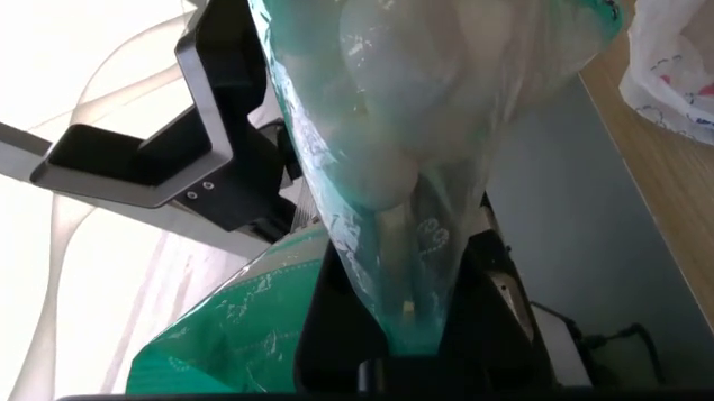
est. distance point (258, 181) to point (678, 175) (m) = 0.46
camera-nearest of point (685, 27) and point (204, 144) = point (204, 144)
excess range of point (690, 217) relative to point (157, 152) (m) = 0.13
depth to point (258, 181) (m) = 0.27
point (678, 175) z distance from camera (m) = 0.41
distance camera to point (256, 170) (m) = 0.27
Euclidean point (256, 170)–point (685, 27) (m) = 0.49
